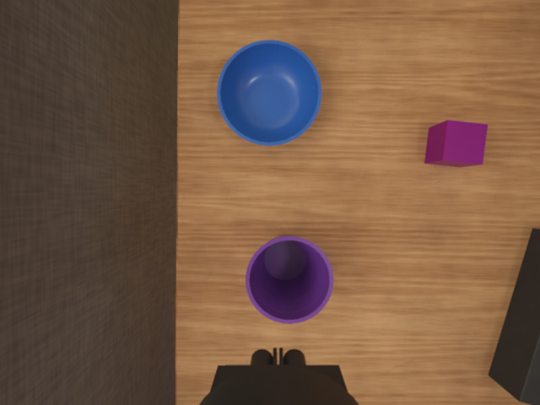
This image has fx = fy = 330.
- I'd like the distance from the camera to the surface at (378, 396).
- 335mm from the camera.
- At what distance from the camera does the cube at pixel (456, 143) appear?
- Maybe 292mm.
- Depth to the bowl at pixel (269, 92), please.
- I'd say 321mm.
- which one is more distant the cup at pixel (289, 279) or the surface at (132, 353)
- The surface at (132, 353) is the more distant one.
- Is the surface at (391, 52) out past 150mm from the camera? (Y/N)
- Y
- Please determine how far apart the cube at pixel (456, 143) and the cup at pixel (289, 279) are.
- Somewhere around 194mm.
